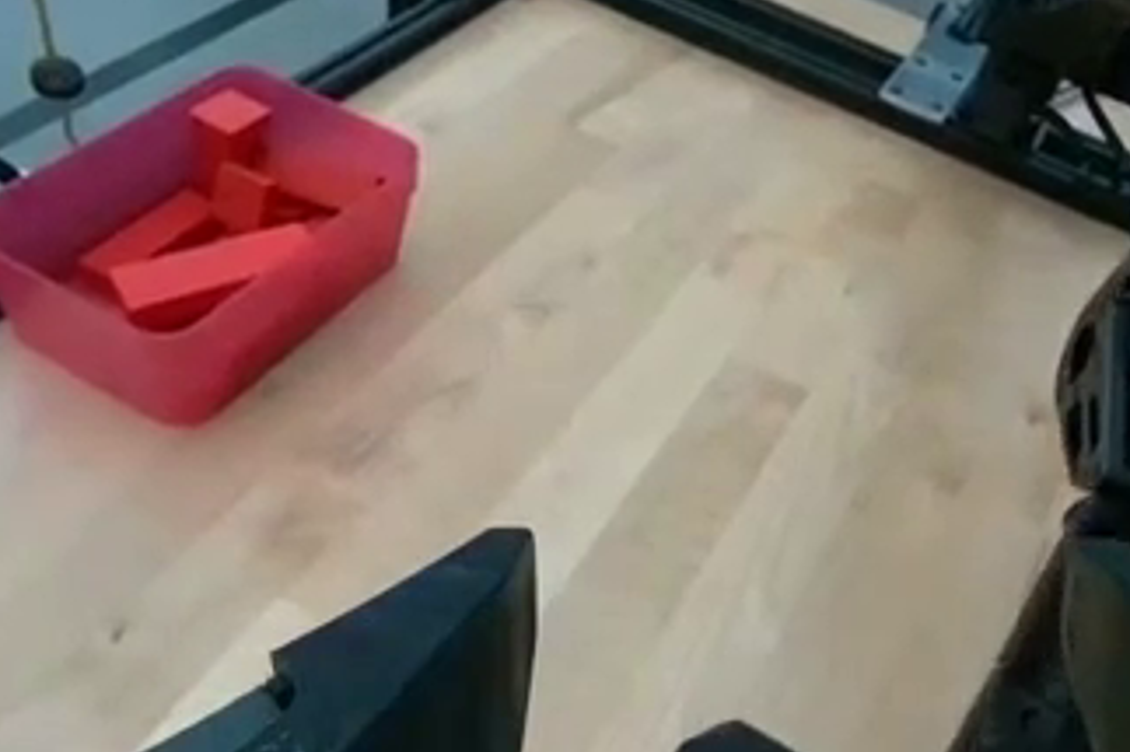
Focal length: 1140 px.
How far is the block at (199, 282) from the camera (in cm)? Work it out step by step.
Physical size ~ 7.4 cm
Edge pixels: (125, 303), (291, 258)
Size in the image = sqrt((291 - 125)**2 + (303 - 258)**2) = 172 px
Distance = focal length * physical size / size in the image = 1140 * 7.4 / 172 = 49.0 cm
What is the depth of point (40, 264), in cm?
52.9
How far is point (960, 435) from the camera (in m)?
0.61
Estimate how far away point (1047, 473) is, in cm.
60.2
